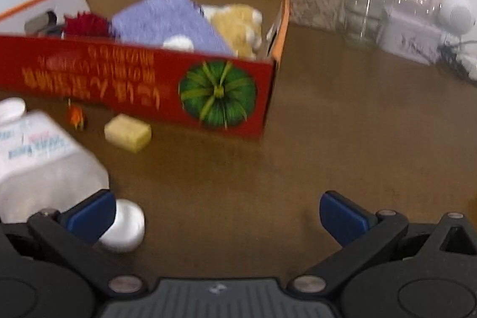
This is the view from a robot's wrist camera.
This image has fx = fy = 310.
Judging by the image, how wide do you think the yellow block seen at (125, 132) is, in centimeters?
About 2.5 centimeters.
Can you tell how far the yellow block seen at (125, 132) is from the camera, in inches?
About 9.0 inches.
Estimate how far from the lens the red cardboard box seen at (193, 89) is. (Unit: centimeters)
About 23.3 centimeters.
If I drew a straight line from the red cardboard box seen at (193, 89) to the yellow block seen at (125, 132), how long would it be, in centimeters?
About 6.1 centimeters.
